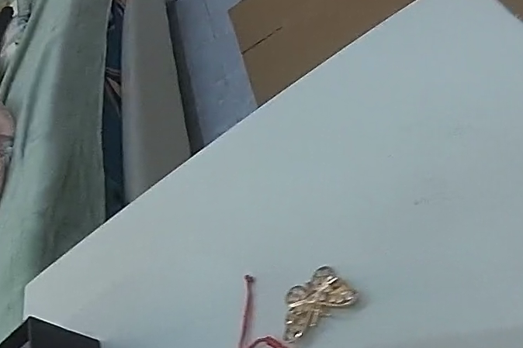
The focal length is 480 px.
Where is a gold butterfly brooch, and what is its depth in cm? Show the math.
Position in the image: (313, 299)
Opposite edges: (285, 318), (343, 281)
Size in the image = sqrt((343 - 285)^2 + (318 - 281)^2) = 69 px
Actual size: about 3.5 cm
Distance = focal length * actual size / size in the image = 480 * 3.5 / 69 = 24.3 cm
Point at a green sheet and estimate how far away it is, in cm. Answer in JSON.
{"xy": [50, 208], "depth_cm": 51.0}
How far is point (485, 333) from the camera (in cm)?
17.8
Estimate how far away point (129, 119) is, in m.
0.79
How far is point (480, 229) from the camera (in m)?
0.20
